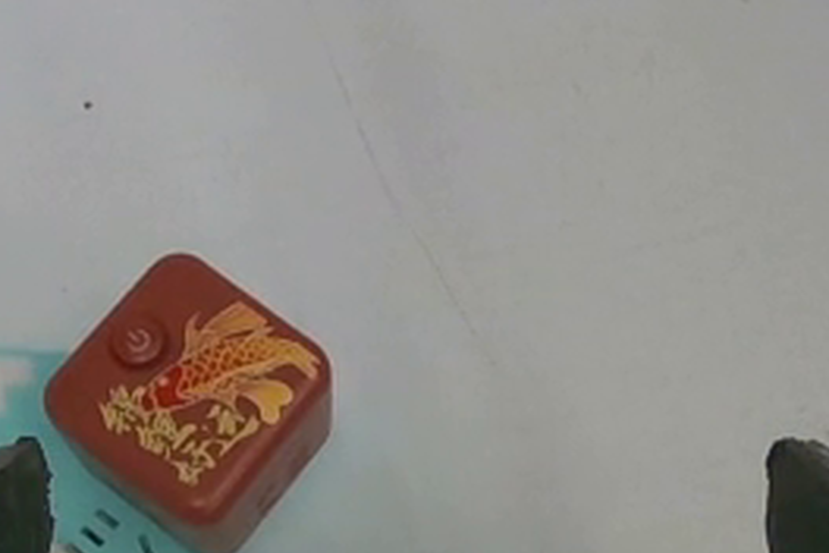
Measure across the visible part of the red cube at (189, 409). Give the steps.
Physical span ~ 5.8 cm
Opposite edges: (121, 493), (270, 309)
Span in pixels = sqrt((270 - 121)**2 + (493 - 309)**2) = 237 px
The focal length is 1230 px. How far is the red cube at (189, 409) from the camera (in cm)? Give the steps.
Depth = focal length * physical span / span in pixels = 1230 * 5.8 / 237 = 30.1 cm
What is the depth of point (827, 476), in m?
0.130
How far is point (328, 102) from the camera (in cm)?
46.0
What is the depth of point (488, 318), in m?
0.409
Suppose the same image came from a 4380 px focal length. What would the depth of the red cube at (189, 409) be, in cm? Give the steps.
Depth = focal length * physical span / span in pixels = 4380 * 5.8 / 237 = 107.2 cm
